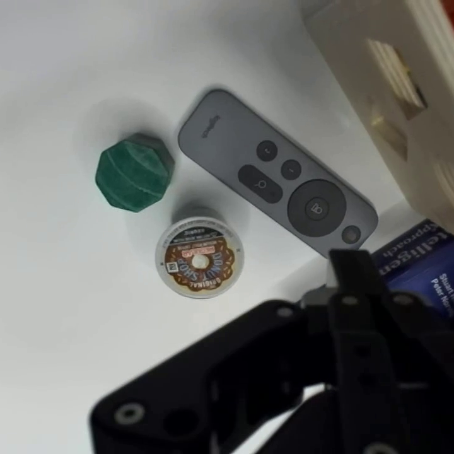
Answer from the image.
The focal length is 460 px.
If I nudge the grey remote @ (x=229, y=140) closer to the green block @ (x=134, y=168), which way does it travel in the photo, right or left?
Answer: left
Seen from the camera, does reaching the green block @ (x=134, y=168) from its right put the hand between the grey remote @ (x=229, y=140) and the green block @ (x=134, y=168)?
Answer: yes
